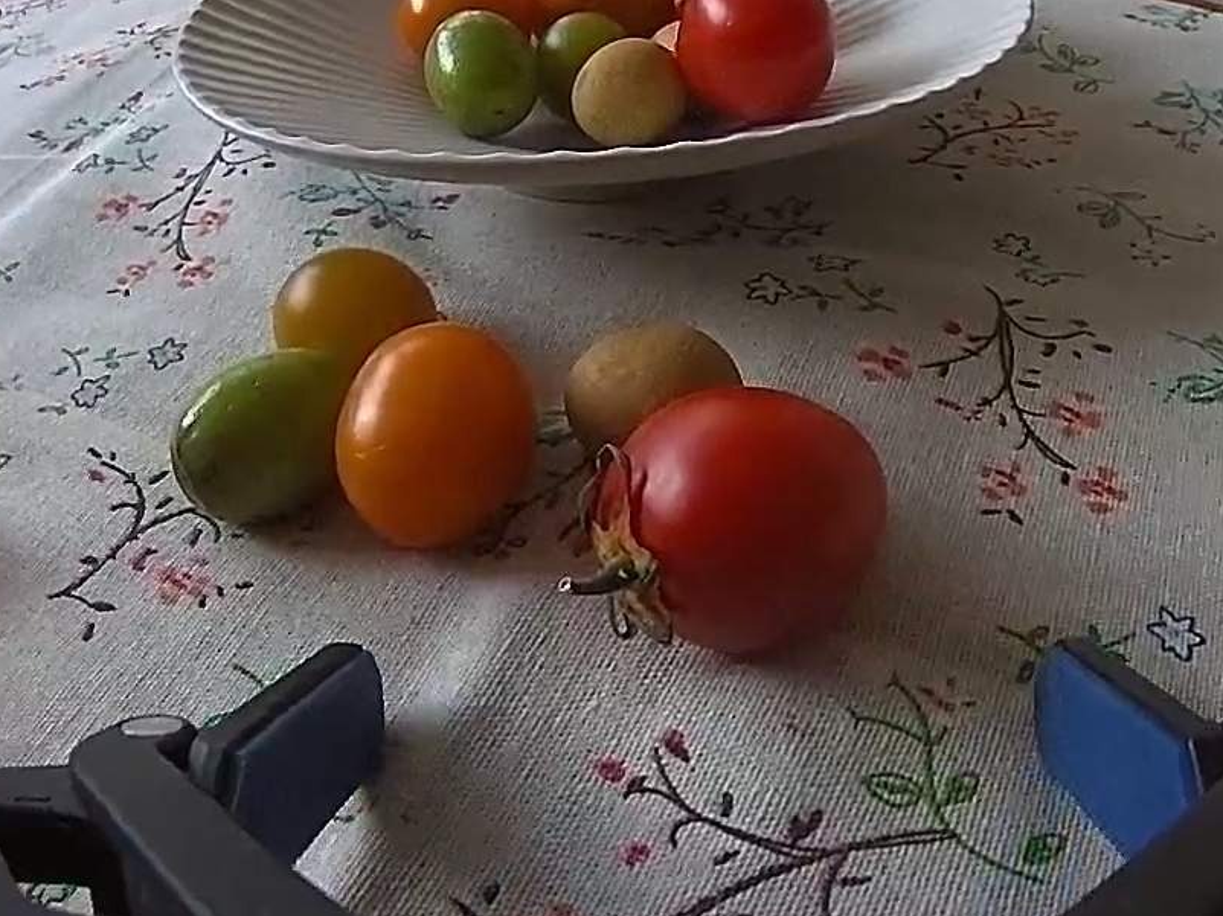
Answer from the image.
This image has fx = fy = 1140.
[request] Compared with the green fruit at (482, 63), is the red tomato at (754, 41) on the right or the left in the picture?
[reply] right
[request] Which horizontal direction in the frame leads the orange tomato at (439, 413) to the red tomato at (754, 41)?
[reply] right
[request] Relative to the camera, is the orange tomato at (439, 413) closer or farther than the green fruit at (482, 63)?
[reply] closer
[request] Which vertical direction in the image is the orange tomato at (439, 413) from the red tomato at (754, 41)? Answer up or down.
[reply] down
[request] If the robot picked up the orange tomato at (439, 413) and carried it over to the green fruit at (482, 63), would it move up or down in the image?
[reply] up
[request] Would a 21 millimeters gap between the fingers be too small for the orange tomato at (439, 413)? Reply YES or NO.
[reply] YES
